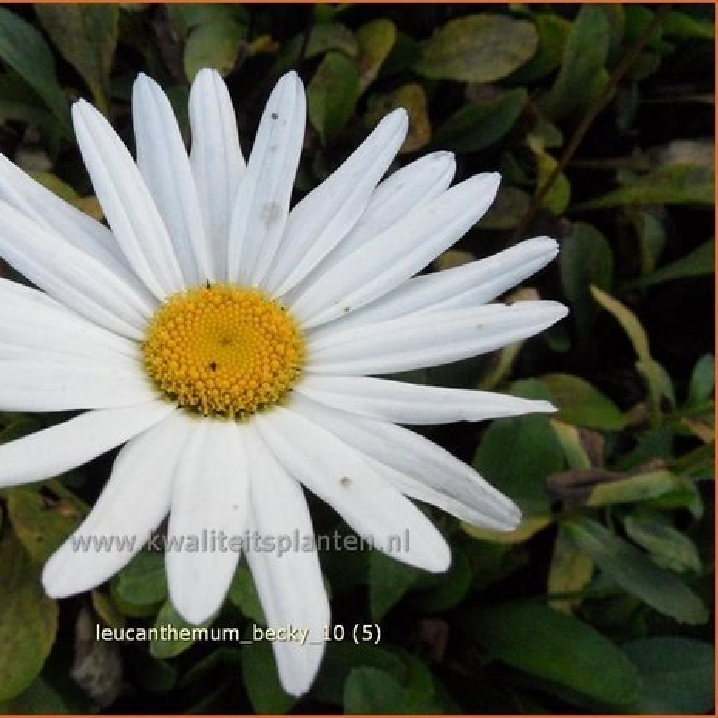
**Question:** Is the breadth of the flower disc florets smaller than 11 mm? True or false?
**Answer:** False

**Question:** the depth at the green leaf located at (553, 649)?
**Answer:** 252 mm

